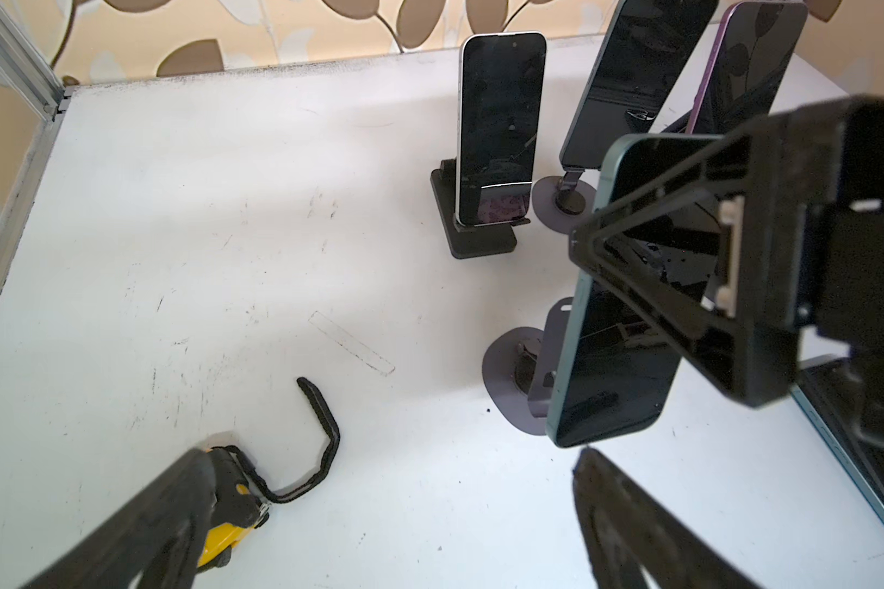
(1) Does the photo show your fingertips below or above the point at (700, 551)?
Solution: In the photo, the fingertips are above the point at (700, 551).
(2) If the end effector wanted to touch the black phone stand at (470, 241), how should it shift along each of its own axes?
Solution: It's 0.081 metres to the right, 0.064 metres down and 0.284 metres forward.
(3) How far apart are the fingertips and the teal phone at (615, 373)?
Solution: Roughly 0.138 metres.
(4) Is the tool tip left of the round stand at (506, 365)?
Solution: Yes
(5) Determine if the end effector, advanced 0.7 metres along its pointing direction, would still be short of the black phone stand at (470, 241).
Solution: No
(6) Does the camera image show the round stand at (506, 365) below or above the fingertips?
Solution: The round stand at (506, 365) appears above the fingertips in the camera image.
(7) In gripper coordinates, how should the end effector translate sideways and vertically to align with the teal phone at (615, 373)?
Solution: The in-plane displacement from the gripper axis to the teal phone at (615, 373) amounts to 0.110 metres to the right and 0.039 metres down.
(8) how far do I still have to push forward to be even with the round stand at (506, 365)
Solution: 0.186 metres.
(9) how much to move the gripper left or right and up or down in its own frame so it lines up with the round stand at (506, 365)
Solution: To center the round stand at (506, 365) on the tool axis, the gripper moves 0.101 metres to the right and 0.133 metres down.
